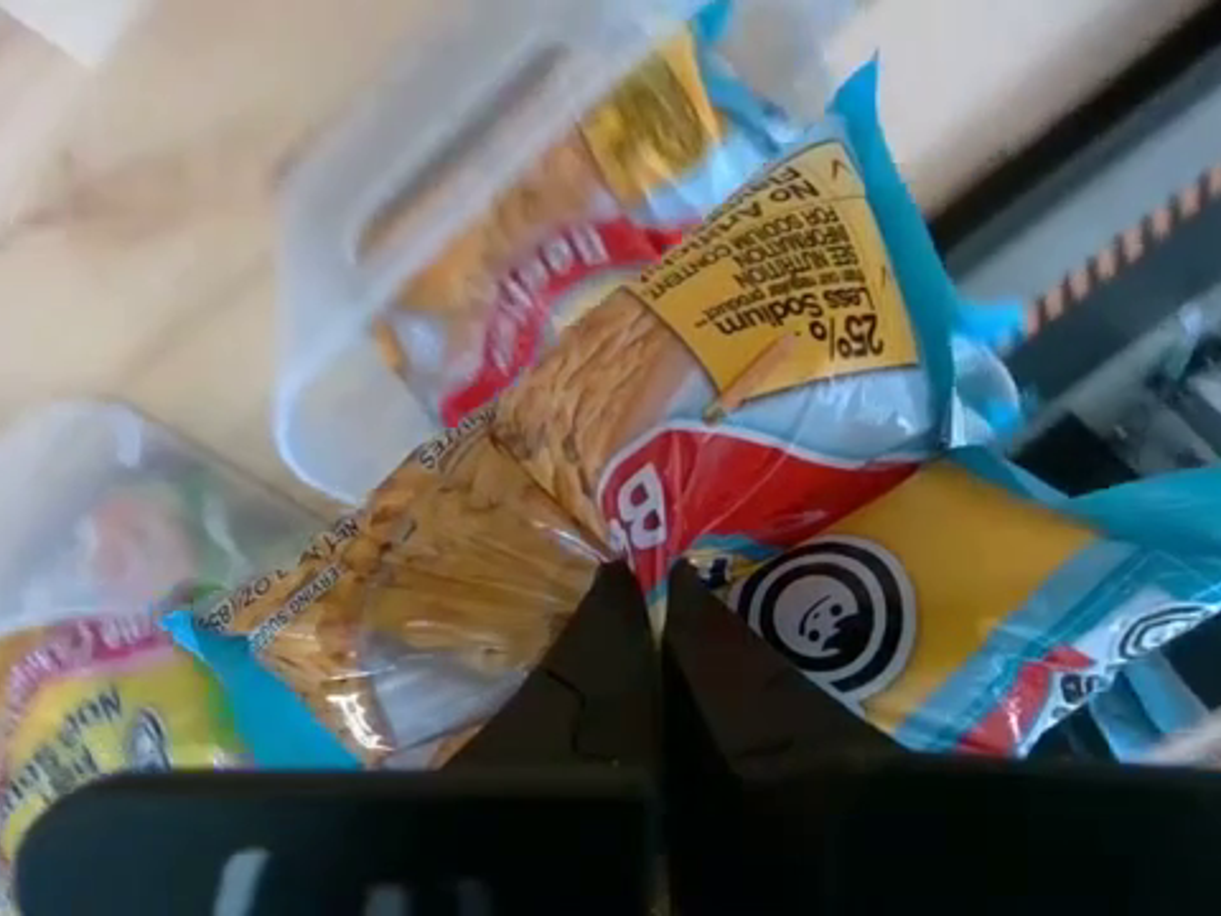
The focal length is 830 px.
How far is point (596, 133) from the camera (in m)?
0.189
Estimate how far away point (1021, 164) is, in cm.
29.6
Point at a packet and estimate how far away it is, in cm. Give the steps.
Pixel: (972, 599)
Endpoints: (950, 453), (1064, 714)
Apparent size = sqrt((1064 - 950)^2 + (714 - 453)^2) = 285 px
Real size: about 3.8 cm
Distance = focal length * real size / apparent size = 830 * 3.8 / 285 = 11.1 cm
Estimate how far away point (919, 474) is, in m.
0.118
